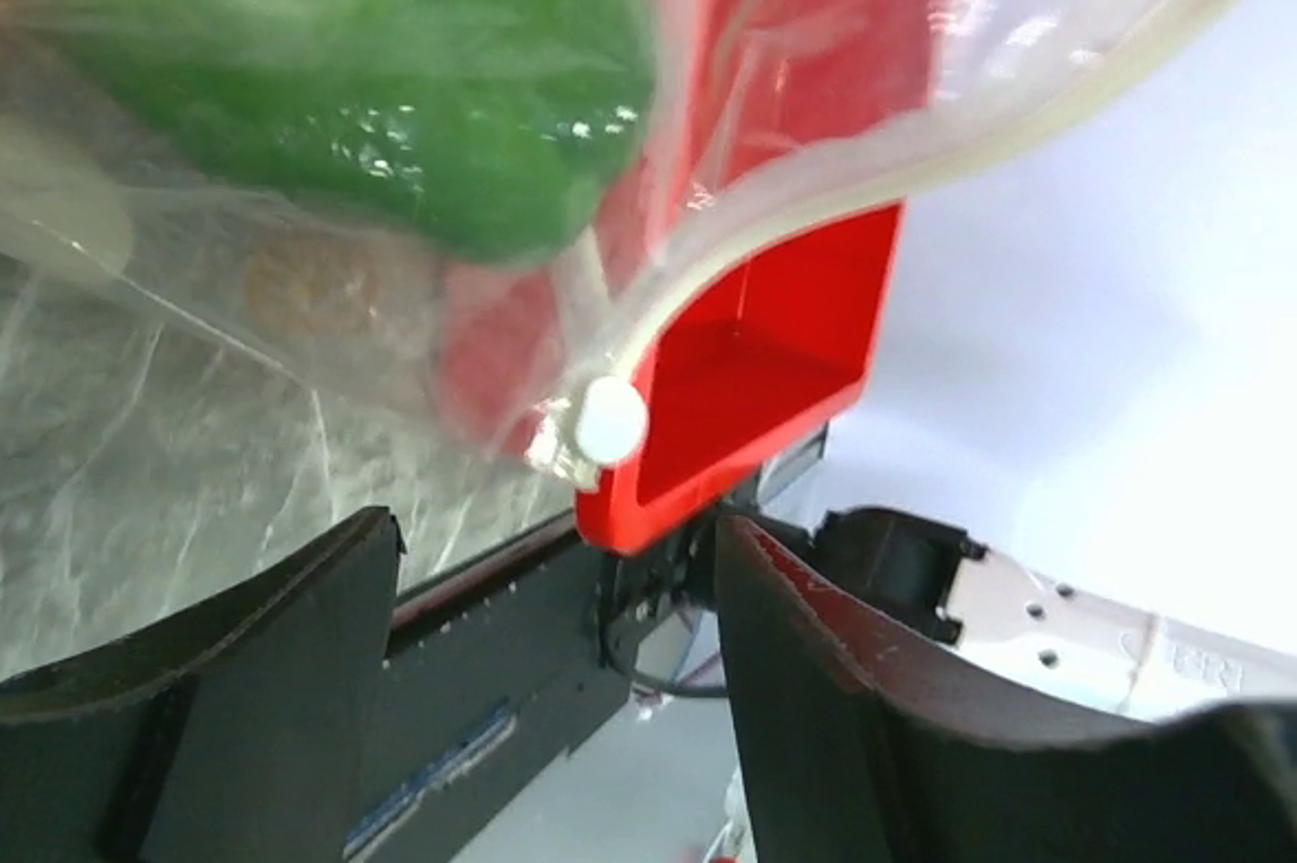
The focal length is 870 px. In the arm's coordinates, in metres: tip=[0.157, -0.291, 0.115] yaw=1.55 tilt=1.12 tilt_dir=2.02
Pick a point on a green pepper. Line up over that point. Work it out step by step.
Green pepper: pixel (428, 60)
Going straight down, the gripper lands at: (167, 408)
Error right in the picture ≈ -0.015 m (measured parallel to the ground, though from here the point appears right of the landing spot)
Error up in the picture ≈ 0.075 m
Picture right, in the arm's axes = (cos(yaw), sin(yaw)) = (cos(1.55), sin(1.55)) = (0.021, 1.000)
Picture up, in the arm's axes = (-sin(yaw), cos(yaw)) = (-1.000, 0.021)
Move = error right * picture right + error up * picture up = -0.015 * (0.021, 1.000) + 0.075 * (-1.000, 0.021) = (-0.075, -0.013) m
Goal = tip + move = (0.157, -0.291) + (-0.075, -0.013) = (0.082, -0.304) m
Length of the move = sqrt((-0.075)^2 + (-0.013)^2) = 0.076 m
Lined up before the move (within 0.02 m)? 0.076 >= 0.02, so no
